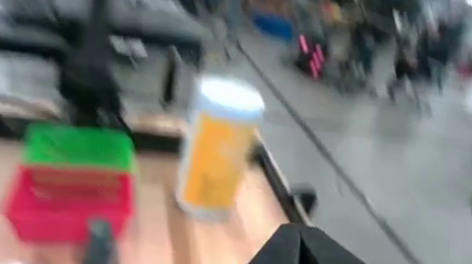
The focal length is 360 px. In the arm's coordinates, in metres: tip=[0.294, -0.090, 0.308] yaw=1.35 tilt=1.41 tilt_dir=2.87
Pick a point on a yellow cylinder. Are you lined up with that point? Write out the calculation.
Yellow cylinder: pixel (227, 107)
Spot straight below the gripper: below the image
Gap right in the image: about -0.032 m
Gap up in the image: about 0.405 m
Image right, in the arm's axes = (cos(yaw), sin(yaw)) = (cos(1.35), sin(1.35)) = (0.219, 0.976)
Image up, in the arm's axes = (-sin(yaw), cos(yaw)) = (-0.976, 0.219)
Move = gap right * image right + gap up * image up = -0.032 * (0.219, 0.976) + 0.405 * (-0.976, 0.219) = (-0.402, 0.057) m
Goal = tip + move = (0.294, -0.090) + (-0.402, 0.057) = (-0.108, -0.033) m
Length of the move = sqrt((-0.402)^2 + 0.057^2) = 0.406 m
Lined up (within 0.02 m)? 0.406 >= 0.02, so no
